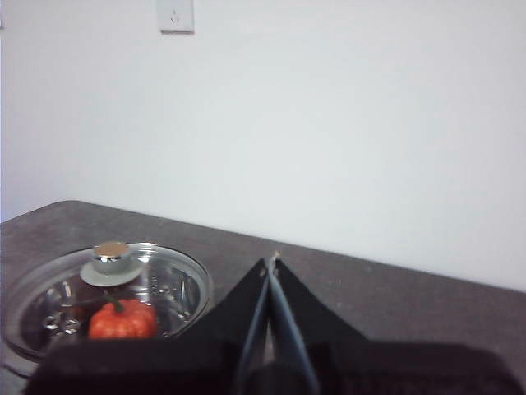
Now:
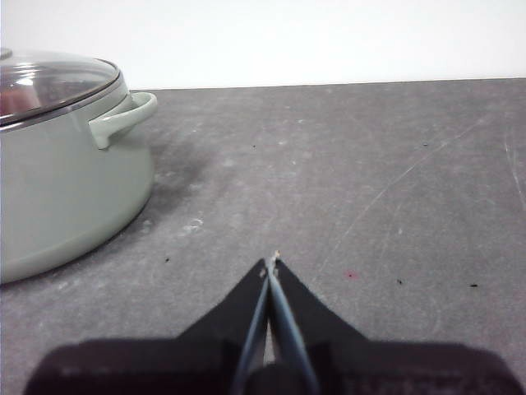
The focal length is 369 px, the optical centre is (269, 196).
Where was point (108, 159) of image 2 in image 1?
hidden
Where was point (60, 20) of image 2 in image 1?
[162, 163]
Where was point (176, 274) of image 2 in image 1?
out of view
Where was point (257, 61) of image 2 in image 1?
[312, 226]
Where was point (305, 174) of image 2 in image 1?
hidden
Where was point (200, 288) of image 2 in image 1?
out of view
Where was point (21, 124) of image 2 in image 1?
hidden
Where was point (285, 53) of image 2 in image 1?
[337, 226]
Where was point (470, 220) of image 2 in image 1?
out of view
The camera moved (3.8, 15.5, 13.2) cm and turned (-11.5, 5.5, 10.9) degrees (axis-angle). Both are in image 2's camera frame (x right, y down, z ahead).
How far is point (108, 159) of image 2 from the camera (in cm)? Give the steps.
Match in image 1: hidden, so can't triangulate
Estimated depth ≈ 31.3 cm
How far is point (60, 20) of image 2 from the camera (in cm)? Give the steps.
Match in image 1: (162, 163)
Lens distortion: small
With the camera's turn undone = (162, 163) rotated by (11.5, -5.5, -10.9) degrees = (106, 110)
Parallax in y = 110 - 20 = 90 px
Pixels from centre = 110 - 196 = -86 px
Depth = (focal length · move down - pixels from centre · move ahead) / parallax = (369 · 15.5 - (-86) · 13.2) / 90 = (5719.5 - (-1135.2)) / 90 = 6854.7 / 90 = 76.2 cm
